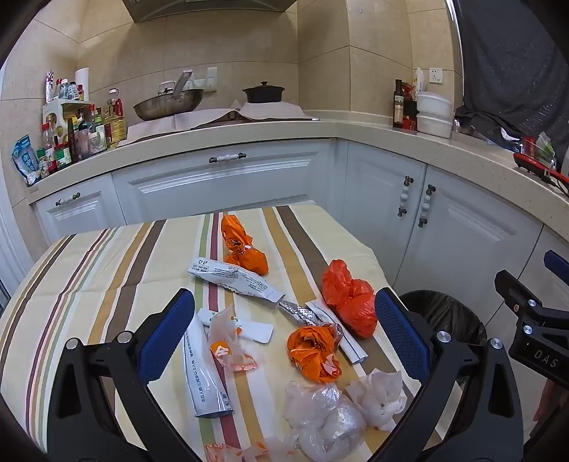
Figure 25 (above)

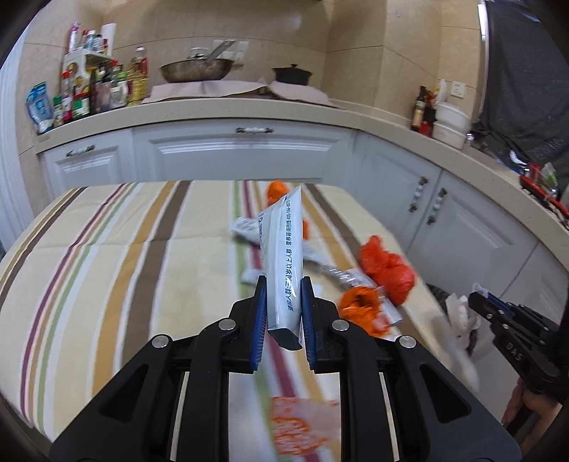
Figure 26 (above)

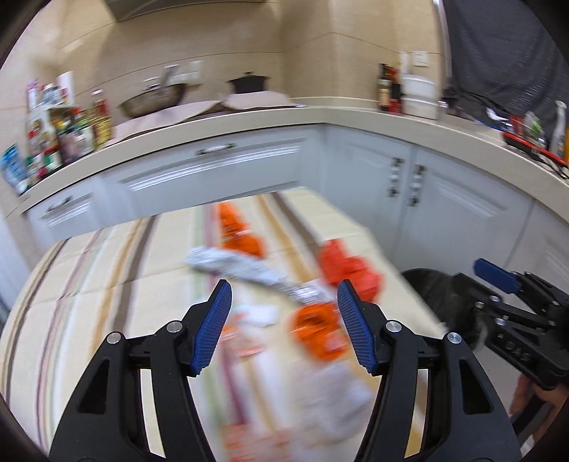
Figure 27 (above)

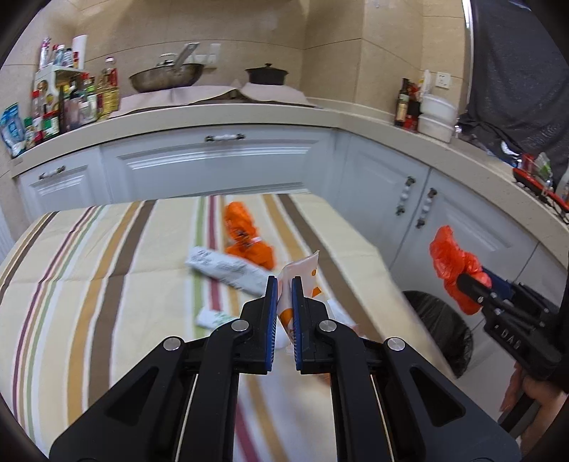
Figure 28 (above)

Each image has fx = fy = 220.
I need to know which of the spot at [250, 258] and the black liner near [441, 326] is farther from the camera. the black liner near [441, 326]
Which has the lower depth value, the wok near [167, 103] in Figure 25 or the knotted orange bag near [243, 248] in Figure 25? the knotted orange bag
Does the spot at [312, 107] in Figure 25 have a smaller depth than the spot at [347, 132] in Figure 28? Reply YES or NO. NO
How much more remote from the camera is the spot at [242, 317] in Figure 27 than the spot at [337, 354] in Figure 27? 52 mm
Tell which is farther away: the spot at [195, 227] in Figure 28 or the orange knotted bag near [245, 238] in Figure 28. the spot at [195, 227] in Figure 28
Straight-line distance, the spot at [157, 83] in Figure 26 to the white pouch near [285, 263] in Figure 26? 1221 mm
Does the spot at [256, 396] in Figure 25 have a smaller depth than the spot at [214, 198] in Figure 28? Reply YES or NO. YES
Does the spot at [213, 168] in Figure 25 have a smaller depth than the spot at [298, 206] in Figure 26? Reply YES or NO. NO
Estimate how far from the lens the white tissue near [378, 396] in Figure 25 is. 125 mm
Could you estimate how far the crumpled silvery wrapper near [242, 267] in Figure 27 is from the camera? 257 mm
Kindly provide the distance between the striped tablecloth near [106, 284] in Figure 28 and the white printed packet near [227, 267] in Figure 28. 175 mm
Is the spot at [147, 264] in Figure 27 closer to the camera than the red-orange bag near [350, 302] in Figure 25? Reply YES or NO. NO
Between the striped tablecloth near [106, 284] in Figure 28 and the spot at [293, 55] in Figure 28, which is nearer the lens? the striped tablecloth near [106, 284] in Figure 28
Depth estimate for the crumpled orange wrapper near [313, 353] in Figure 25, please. 166 mm
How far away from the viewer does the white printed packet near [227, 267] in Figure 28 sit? 235 mm
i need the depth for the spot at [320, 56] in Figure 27 759 mm
